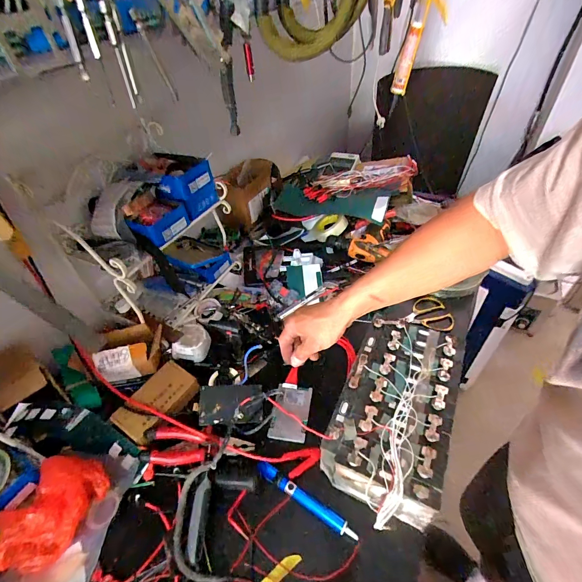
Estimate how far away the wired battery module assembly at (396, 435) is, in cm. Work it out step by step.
Edges: (411, 313), (378, 529)
Physical span across the line of sight ≈ 38.8 cm
Apparent span = sqrt((411 - 378)^2 + (529 - 313)^2) = 219 px
Focal length ≈ 330 px
Depth = focal length * physical span / apparent span = 330 * 38.8 / 219 = 58.5 cm
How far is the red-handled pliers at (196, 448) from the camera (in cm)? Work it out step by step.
Edges: (150, 440), (242, 441)
Physical span across the line of sight ≈ 16.4 cm
Apparent span = sqrt((242 - 150)^2 + (441 - 440)^2) = 92 px
Depth = focal length * physical span / apparent span = 330 * 16.4 / 92 = 58.8 cm
